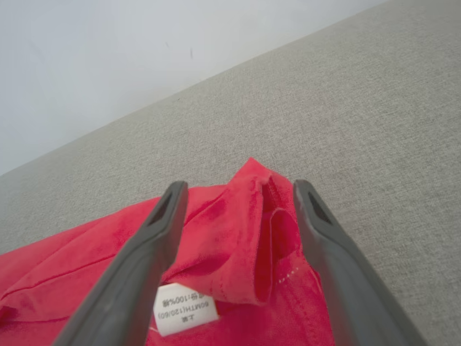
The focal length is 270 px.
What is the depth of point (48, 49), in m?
0.470
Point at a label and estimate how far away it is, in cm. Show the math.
Position in the image: (185, 308)
Edges: (177, 283), (189, 328)
Size in pixels = sqrt((189 - 177)**2 + (328 - 283)**2) = 47 px
Real size ~ 2.0 cm
Depth = focal length * real size / size in pixels = 270 * 2.0 / 47 = 11.5 cm
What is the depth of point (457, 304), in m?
0.105
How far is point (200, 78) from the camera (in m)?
0.510
